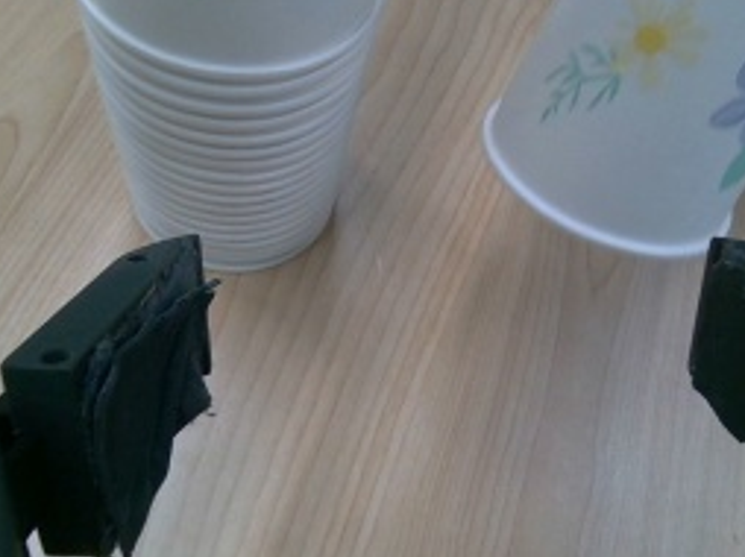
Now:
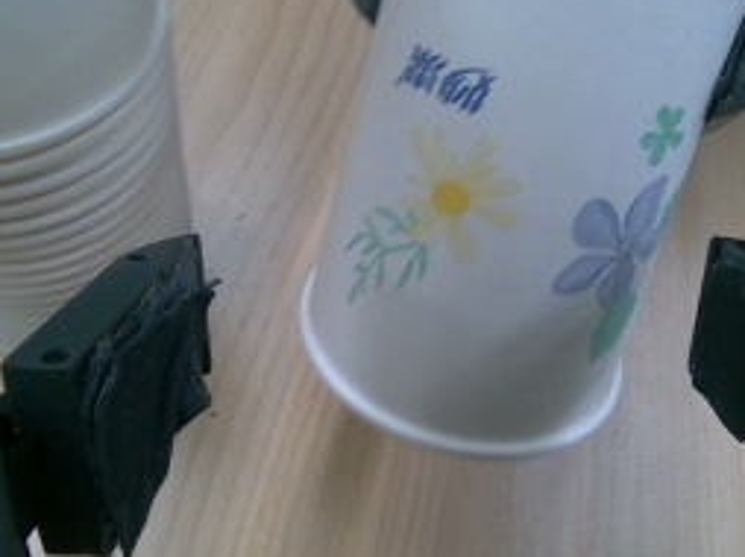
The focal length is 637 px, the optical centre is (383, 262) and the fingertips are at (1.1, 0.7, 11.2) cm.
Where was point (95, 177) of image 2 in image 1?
[304, 111]
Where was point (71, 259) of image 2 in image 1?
[263, 177]
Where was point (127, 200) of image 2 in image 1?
[320, 135]
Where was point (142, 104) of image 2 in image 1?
[348, 62]
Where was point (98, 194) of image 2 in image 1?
[301, 126]
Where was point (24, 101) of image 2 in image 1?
[287, 39]
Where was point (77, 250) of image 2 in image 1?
[271, 170]
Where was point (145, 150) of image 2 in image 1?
[341, 98]
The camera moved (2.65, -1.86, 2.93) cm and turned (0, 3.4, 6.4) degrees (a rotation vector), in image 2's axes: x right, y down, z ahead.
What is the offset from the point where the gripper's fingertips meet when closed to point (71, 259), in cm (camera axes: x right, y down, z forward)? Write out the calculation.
Match in image 1: (263, 177)
Lens distortion: small
With the camera's turn undone = (263, 177) rotated by (0, -3.4, -6.4) degrees = (215, 192)
Parallax in x = 215 - 71 = 144 px
Pixels from centre = 215 - 383 = -168 px
Depth = (focal length * move right - pixels from centre * move ahead) / parallax = (637 * 2.65 - (-168) * 2.93) / 144 = (1688.05 - (-492.24)) / 144 = 2180.29 / 144 = 15.1 cm
Right of the camera = (x - centre x) * depth / focal length = (71 - 383) * 15.1 / 637 = -7.4 cm
Down from the camera = (y - centre y) * depth / focal length = (259 - 262) * 15.1 / 637 = -0.1 cm
From the fingertips = (right, down, depth) - fingertips = (-7.4, -0.1, 15.1) - (1.1, 0.7, 11.2) = (-8.5, -0.8, 3.9) cm
Between the fingers? no
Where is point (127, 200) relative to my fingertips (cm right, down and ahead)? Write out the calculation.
Match in image 1: (320, 135)
Lens distortion: small
With the camera's turn undone = (320, 135) rotated by (0, -3.4, -6.4) degrees = (268, 144)
Parallax in x = 268 - 127 = 141 px
Pixels from centre = 268 - 383 = -115 px
Depth = (focal length * move right - pixels from centre * move ahead) / parallax = (637 * 2.65 - (-115) * 2.93) / 141 = (1688.05 - (-336.95)) / 141 = 2025 / 141 = 14.4 cm
Right of the camera = (x - centre x) * depth / focal length = (127 - 383) * 14.4 / 637 = -5.8 cm
Down from the camera = (y - centre y) * depth / focal length = (200 - 262) * 14.4 / 637 = -1.4 cm
From the fingertips = (right, down, depth) - fingertips = (-5.8, -1.4, 14.4) - (1.1, 0.7, 11.2) = (-6.9, -2.1, 3.2) cm
Between the fingers? no
